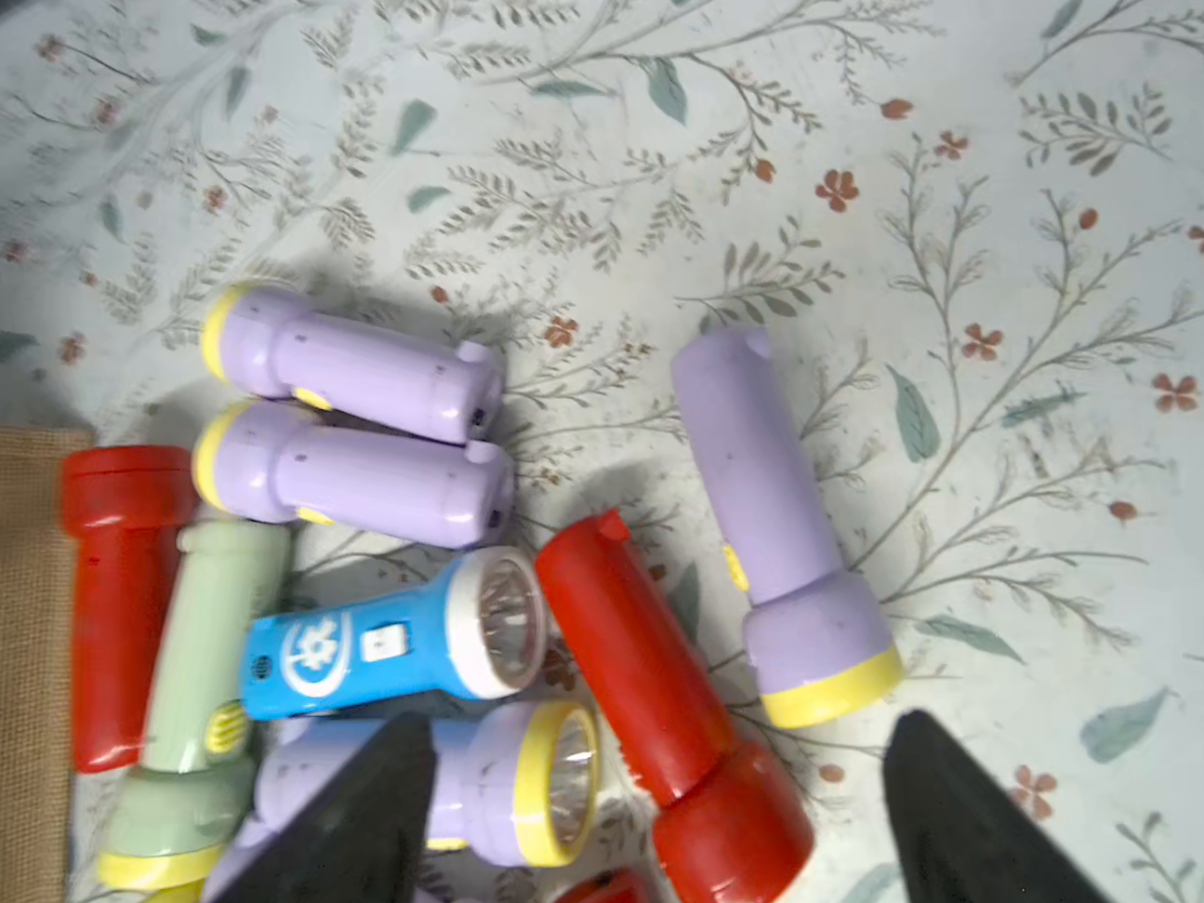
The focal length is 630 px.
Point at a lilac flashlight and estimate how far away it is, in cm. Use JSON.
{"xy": [283, 351], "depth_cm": 25.8}
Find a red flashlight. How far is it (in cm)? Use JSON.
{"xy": [729, 831], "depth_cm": 18.7}
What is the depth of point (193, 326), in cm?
32.2
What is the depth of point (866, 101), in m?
0.262
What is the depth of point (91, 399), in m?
0.327
